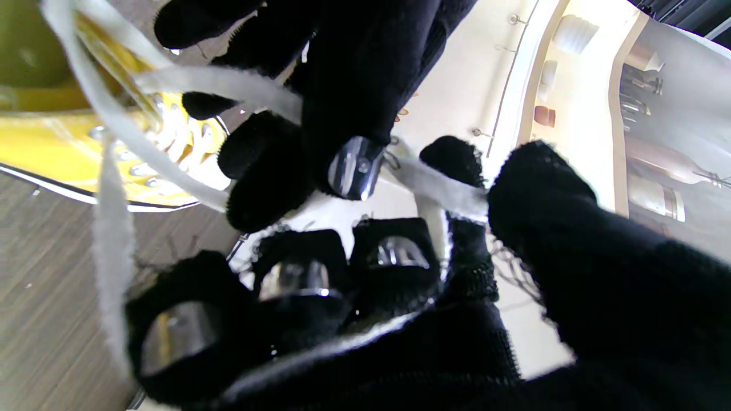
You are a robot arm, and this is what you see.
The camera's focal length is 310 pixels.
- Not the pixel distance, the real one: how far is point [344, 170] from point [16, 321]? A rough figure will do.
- 24 centimetres
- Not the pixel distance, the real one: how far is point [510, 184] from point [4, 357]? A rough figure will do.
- 30 centimetres
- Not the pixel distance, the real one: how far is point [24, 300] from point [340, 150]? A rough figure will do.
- 24 centimetres
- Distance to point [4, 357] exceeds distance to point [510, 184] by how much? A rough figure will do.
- 11 centimetres
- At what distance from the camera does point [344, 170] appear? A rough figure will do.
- 8 centimetres
